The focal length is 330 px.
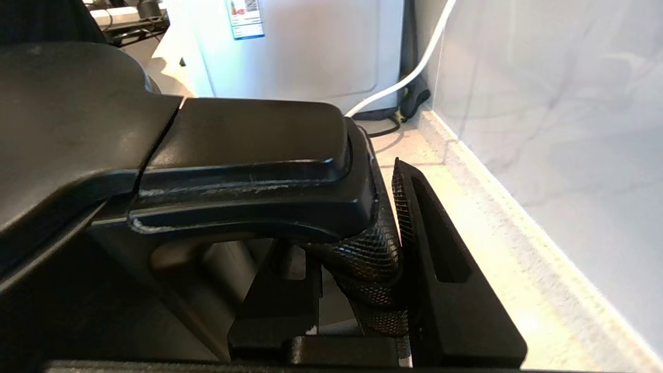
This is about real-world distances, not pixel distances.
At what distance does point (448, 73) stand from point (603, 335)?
0.367m

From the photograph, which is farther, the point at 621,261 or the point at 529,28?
the point at 529,28

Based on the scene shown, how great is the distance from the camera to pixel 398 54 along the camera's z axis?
0.567 metres

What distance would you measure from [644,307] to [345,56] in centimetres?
47.6

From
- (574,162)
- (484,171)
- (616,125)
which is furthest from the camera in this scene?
(484,171)

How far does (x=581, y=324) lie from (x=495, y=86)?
0.868 feet

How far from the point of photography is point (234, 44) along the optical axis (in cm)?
48.8

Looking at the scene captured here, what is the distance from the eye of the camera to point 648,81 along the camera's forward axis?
8.96 inches

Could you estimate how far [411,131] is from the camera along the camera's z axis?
60.4 centimetres

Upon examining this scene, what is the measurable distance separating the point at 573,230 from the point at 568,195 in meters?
0.034

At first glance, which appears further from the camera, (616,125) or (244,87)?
(244,87)

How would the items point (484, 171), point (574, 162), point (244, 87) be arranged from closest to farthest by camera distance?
point (574, 162) → point (484, 171) → point (244, 87)

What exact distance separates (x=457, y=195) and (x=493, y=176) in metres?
0.065

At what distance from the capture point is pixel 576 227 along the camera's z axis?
0.312 m

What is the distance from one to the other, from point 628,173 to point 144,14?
163.2 centimetres

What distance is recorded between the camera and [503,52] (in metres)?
0.367

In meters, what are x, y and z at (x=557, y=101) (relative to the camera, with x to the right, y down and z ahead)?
(0.209, -0.082, 0.308)

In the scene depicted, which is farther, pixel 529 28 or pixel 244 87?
pixel 244 87

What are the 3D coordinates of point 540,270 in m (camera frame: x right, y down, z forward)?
(0.222, 0.088, 0.355)

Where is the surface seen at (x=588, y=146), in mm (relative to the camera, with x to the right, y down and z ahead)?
(219, -36, 283)

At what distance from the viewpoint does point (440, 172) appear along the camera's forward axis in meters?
0.519

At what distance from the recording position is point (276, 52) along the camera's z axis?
1.670 ft

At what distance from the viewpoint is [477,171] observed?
45.3 centimetres
